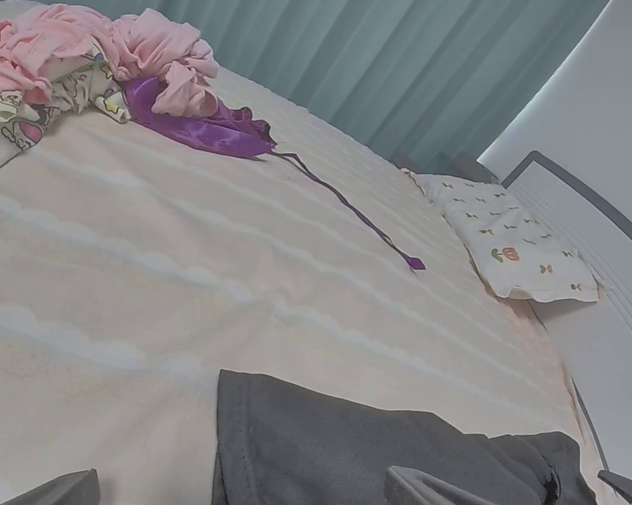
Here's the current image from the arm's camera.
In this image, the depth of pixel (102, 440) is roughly 9 centimetres.
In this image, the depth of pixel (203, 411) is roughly 13 centimetres.
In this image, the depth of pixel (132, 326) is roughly 14 centimetres.
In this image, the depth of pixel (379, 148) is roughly 164 centimetres.
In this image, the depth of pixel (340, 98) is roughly 146 centimetres.
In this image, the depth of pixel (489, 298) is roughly 70 centimetres.
